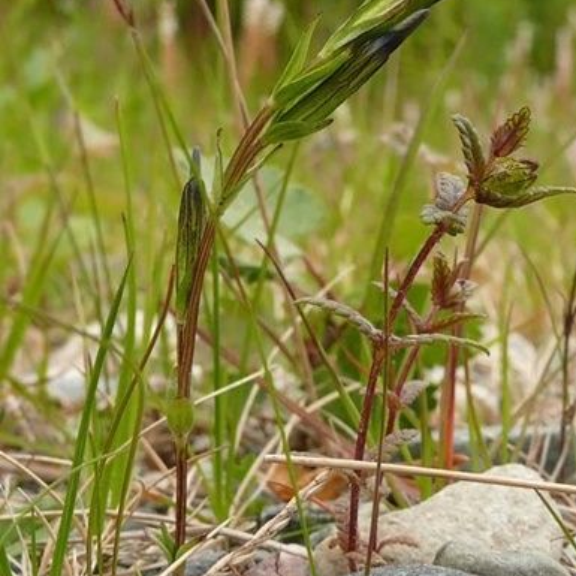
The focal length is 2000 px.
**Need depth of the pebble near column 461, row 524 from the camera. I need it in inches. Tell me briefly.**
17.8 in.

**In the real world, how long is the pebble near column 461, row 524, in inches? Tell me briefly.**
2.2 in, roughly.

